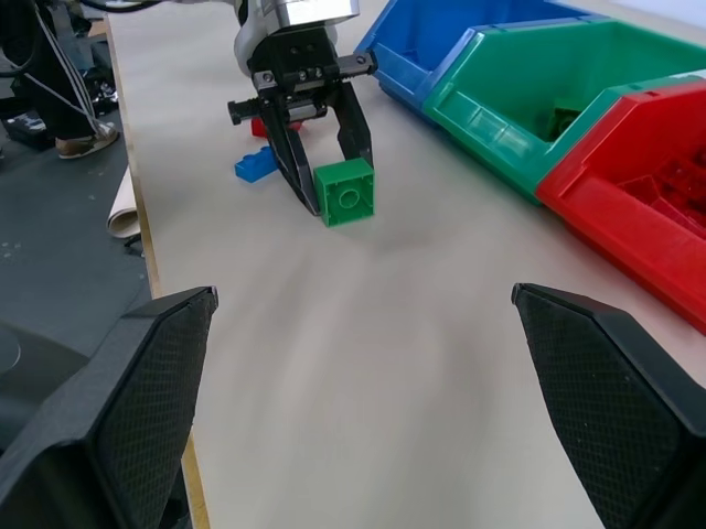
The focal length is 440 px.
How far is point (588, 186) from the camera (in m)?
0.23
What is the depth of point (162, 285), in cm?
21.5
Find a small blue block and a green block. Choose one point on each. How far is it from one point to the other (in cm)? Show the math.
Small blue block: at (256, 165), depth ≈ 28.4 cm
Green block: at (344, 184), depth ≈ 24.7 cm
Difference in the image plane ≈ 6.1 cm
Depth difference = 28.4 - 24.7 = 3.7 cm
Straight-line distance = √(difference in the image plane² + depth difference²) = √(6.1² + 3.7²) = 7.1 cm
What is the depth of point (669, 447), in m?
0.06
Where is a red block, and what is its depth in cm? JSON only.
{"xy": [609, 192], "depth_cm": 22.2}
